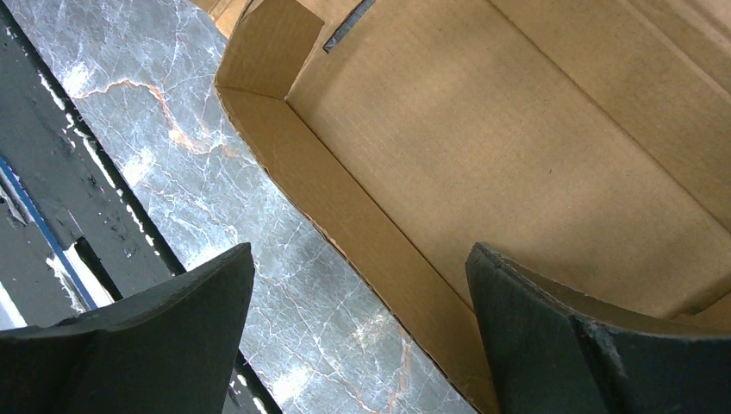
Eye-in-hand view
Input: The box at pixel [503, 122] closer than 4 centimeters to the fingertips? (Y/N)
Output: N
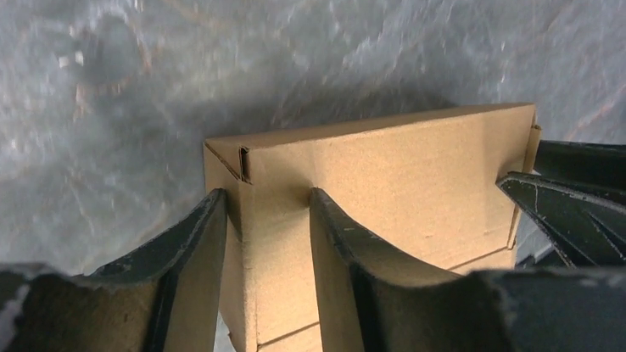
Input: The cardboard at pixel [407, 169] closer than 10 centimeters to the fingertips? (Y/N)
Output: Y
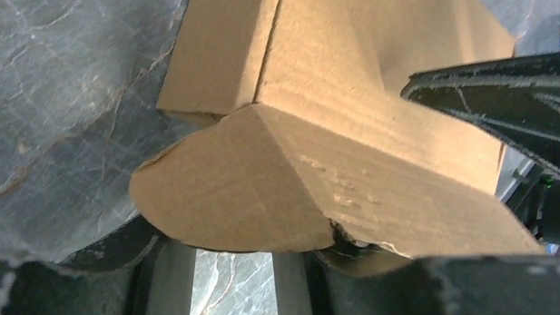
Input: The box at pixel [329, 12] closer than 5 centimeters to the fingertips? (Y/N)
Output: N
